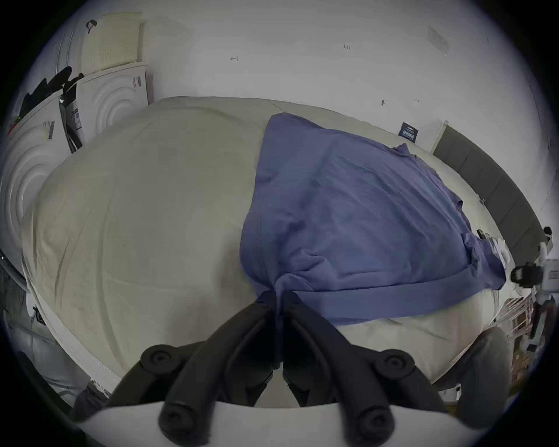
Operator: The point at [226, 133] — depth? Use centimeters. Number only.
Robot: 30.1
Operator: Where along the depth axis is the point at [203, 237], counting from the camera? Use centimeters. Number only.
Robot: 15.1
Operator: distance camera the point at [317, 347]
Use centimeters. Number only.
Robot: 5.7
